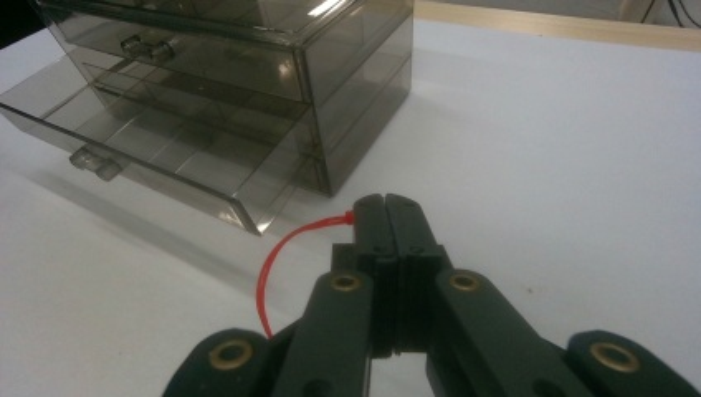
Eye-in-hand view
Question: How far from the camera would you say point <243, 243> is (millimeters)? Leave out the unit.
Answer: 224

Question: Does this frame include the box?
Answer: yep

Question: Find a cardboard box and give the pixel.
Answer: no cardboard box visible

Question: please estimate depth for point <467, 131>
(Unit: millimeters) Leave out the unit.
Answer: 271

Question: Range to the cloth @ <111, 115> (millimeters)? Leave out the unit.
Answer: not in the image

